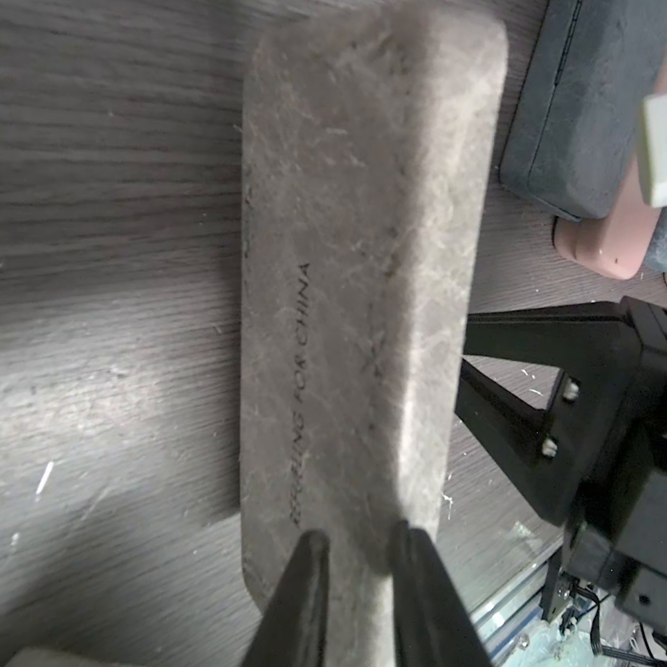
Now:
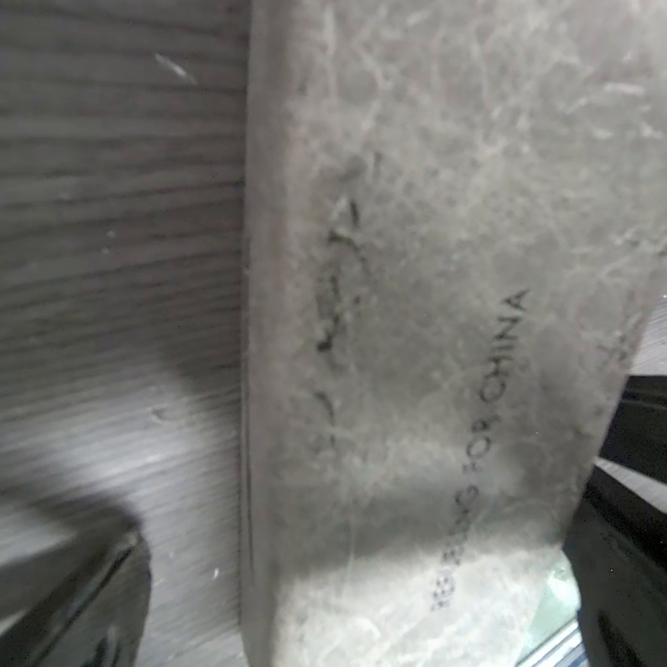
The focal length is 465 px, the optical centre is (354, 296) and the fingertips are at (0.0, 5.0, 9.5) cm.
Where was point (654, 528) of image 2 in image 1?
[531, 417]
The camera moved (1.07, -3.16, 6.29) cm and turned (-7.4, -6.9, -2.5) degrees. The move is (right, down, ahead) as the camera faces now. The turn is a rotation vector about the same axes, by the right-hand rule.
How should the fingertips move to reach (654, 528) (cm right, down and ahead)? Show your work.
Match in image 1: (531, 417)
Lens distortion: small
Without the rotation = (531, 417) rotated by (7.4, 6.9, 2.5) degrees = (588, 368)
Parallax in y = 368 - 528 = -160 px
Pixels from centre = 368 - 296 = 72 px
Depth = (focal length * move down - pixels from centre * move ahead) / parallax = (465 * (-3.16) - 72 * 6.29) / (-160) = (-1469.4 - 452.88) / (-160) = -1922.28 / (-160) = 12.0 cm
Right of the camera: about 7.8 cm
Down from the camera: about 5.6 cm
From the fingertips = (right, down, depth) - fingertips = (7.8, 5.6, 12.0) - (0.0, 5.0, 9.5) = (7.8, 0.6, 2.5) cm
Is that point where the fingertips would close? no
